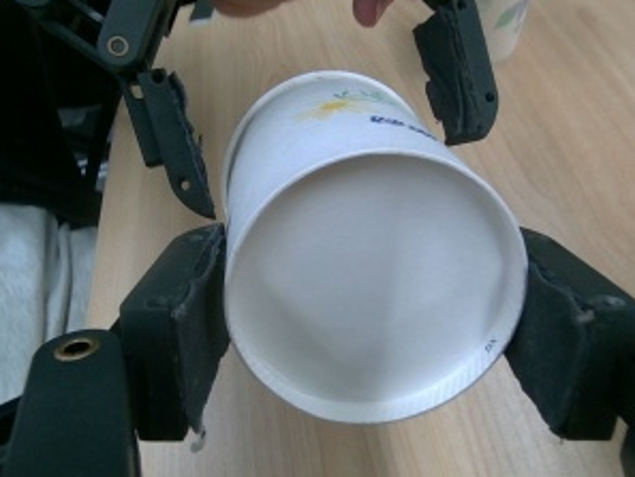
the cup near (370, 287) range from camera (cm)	8.0
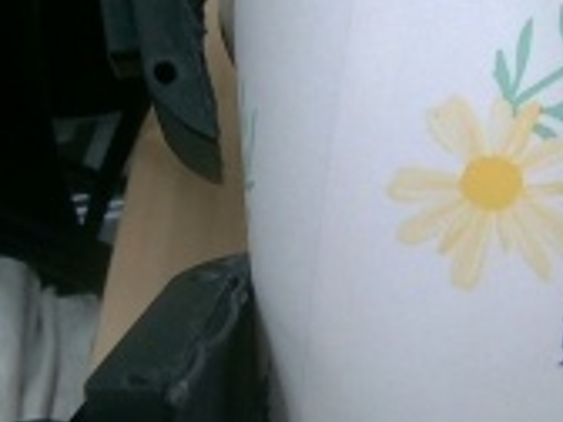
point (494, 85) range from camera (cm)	7.8
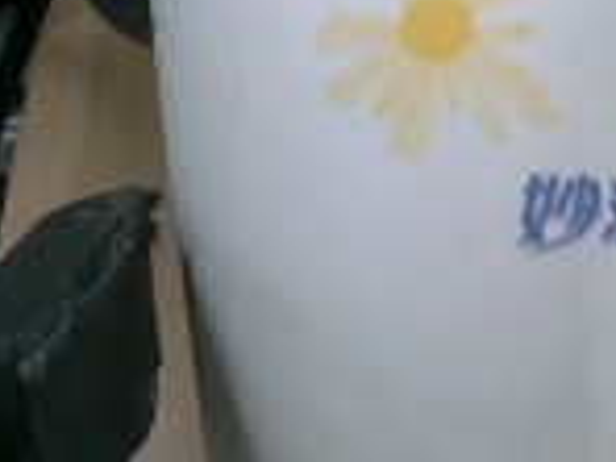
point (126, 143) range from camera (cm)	33.0
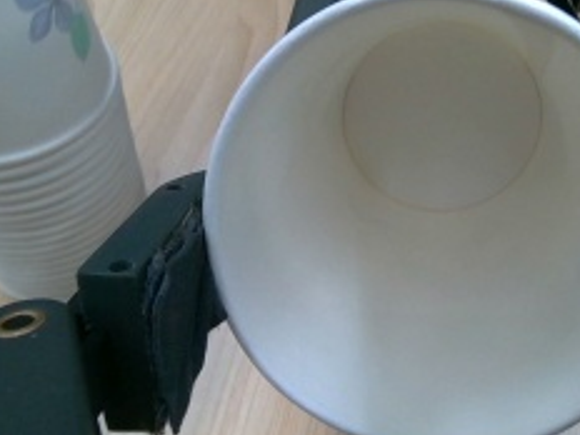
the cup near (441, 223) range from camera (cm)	14.1
